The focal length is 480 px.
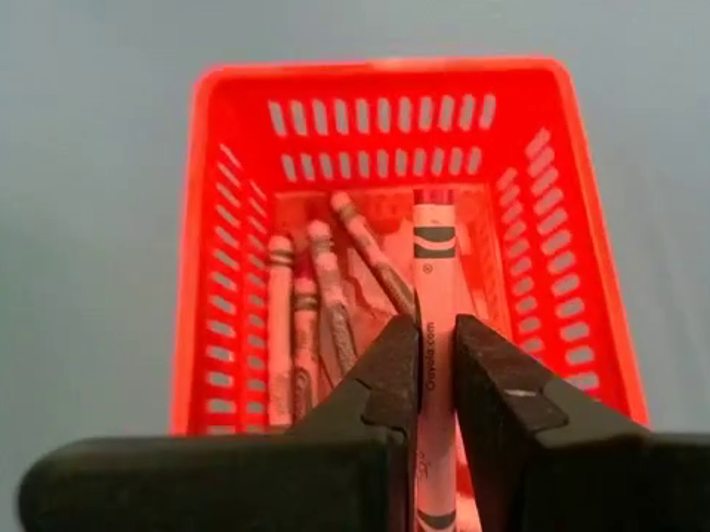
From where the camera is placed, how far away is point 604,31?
0.219 metres

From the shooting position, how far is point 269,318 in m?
0.161

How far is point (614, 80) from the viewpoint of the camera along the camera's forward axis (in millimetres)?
210

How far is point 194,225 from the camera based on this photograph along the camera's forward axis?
129mm

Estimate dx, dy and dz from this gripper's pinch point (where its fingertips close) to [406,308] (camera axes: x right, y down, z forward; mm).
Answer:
(-1, -4, 56)

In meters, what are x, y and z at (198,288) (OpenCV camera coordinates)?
(-0.039, 0.006, 0.125)

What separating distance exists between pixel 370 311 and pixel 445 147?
0.213 ft

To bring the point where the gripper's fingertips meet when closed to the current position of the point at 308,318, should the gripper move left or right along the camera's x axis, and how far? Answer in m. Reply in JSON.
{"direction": "left", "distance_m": 0.034}

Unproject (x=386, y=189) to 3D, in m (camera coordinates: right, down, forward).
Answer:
(0.013, -0.030, 0.188)

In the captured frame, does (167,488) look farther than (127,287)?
No

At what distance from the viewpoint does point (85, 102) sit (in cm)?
21.2

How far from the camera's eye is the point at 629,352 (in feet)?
0.378

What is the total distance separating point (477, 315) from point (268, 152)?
9.4 centimetres

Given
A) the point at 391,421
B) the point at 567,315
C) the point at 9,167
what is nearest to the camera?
the point at 391,421

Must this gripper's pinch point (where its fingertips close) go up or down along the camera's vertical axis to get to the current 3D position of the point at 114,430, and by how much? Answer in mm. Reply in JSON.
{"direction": "down", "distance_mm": 38}

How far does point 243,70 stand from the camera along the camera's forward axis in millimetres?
142

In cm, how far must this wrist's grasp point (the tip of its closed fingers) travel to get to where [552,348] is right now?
6.1

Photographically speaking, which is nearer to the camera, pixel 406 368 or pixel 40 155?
pixel 406 368

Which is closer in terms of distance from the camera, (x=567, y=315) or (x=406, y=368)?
(x=406, y=368)

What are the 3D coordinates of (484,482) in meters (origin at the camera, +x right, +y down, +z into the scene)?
(0.022, 0.037, 0.079)

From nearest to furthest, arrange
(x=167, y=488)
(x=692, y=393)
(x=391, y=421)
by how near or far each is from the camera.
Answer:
(x=167, y=488) → (x=391, y=421) → (x=692, y=393)

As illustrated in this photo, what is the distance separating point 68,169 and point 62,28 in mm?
74

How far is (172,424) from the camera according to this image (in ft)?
0.375

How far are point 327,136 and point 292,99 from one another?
1.9 centimetres

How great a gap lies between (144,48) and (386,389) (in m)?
0.214

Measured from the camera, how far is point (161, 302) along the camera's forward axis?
18.3 cm

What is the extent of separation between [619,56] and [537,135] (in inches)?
4.19
